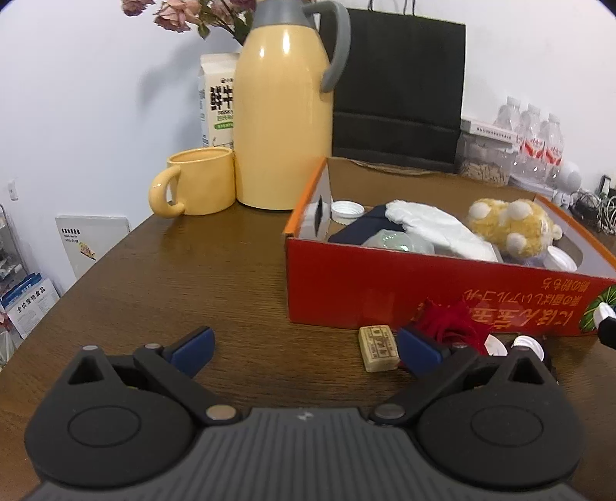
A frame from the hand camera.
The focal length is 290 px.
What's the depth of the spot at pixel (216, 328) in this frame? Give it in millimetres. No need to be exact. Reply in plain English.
Its depth is about 201 millimetres.
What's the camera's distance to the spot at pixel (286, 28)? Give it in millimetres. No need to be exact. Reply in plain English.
I'd estimate 274 millimetres.
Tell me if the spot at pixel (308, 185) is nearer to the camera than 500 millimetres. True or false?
true
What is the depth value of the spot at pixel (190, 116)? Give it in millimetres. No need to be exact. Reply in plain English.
The camera is 574 millimetres from the spot at pixel (190, 116).
